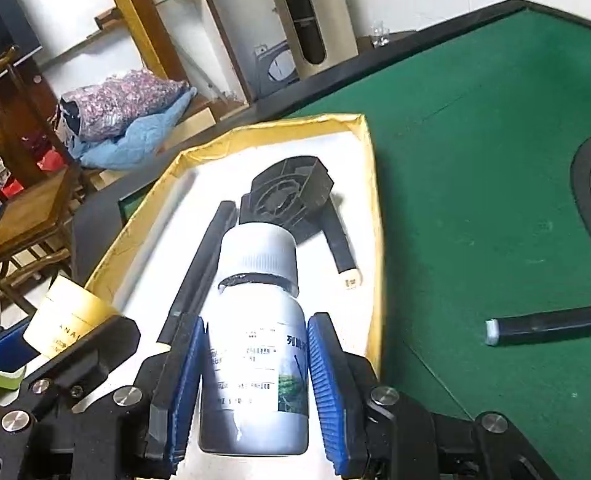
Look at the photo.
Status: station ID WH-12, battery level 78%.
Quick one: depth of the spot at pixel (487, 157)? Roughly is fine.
That's 0.27 metres.
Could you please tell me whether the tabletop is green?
Yes, it is green.
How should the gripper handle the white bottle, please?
Grip it gently around its body and keep it vertical so that it doesn't get squashed or slip.
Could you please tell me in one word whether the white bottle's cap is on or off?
On
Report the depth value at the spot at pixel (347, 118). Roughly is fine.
I'd say 0.29 metres.
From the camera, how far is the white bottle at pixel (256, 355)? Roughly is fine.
The white bottle at pixel (256, 355) sits about 0.10 metres away.
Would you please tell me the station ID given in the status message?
The station ID is WH-12.
